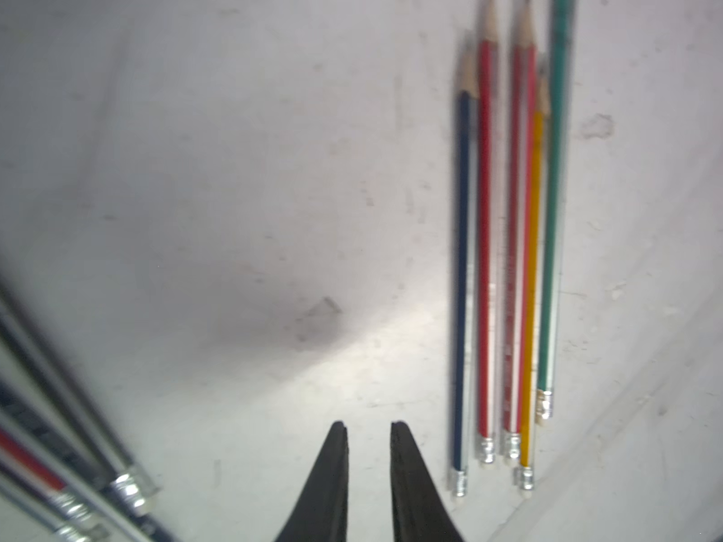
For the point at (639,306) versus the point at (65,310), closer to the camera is the point at (65,310).
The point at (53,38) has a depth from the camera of 0.090 m.
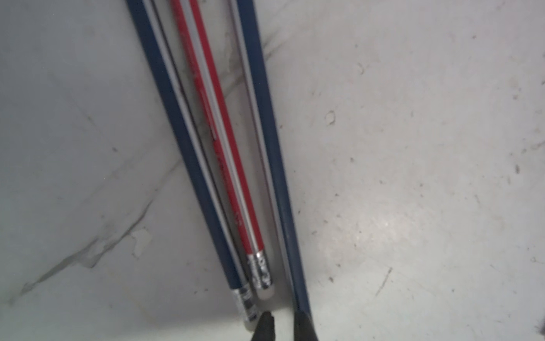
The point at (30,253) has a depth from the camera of 0.092 m.
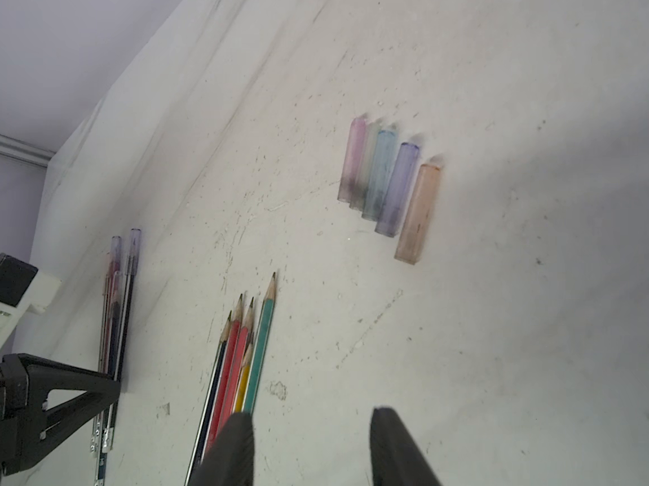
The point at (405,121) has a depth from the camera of 0.209 m.
